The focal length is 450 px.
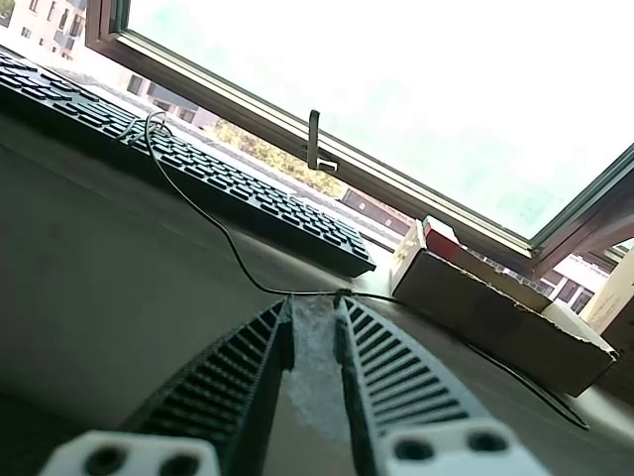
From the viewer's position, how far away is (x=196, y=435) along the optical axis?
82 millimetres

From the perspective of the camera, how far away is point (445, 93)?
670mm

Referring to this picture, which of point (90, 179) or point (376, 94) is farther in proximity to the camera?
point (376, 94)

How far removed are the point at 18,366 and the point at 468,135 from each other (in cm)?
66.0

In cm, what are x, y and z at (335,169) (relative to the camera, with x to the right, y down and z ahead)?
(3.0, -11.4, 73.8)

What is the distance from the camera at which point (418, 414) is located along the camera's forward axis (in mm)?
84

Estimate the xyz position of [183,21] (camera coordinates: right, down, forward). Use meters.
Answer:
(-0.206, -0.334, 0.694)

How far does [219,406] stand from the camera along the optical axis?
3.54 inches

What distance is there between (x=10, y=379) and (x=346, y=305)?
1.555ft

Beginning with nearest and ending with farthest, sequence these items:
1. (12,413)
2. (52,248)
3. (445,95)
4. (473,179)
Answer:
(52,248), (12,413), (445,95), (473,179)

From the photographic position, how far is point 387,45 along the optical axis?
644 mm

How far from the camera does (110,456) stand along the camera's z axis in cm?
7.3

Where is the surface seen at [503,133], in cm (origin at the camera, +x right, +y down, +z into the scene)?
(28.6, -16.0, 68.7)

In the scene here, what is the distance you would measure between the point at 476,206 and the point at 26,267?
0.660 m

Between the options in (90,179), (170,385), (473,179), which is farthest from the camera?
(473,179)

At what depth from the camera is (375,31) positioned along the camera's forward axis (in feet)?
2.082

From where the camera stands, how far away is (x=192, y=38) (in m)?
0.710

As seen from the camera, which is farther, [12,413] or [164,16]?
[164,16]

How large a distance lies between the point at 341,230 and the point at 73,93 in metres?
0.268

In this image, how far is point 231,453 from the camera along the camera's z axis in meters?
0.078

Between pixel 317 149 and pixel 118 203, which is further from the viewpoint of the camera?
pixel 317 149

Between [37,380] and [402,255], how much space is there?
38.7 cm
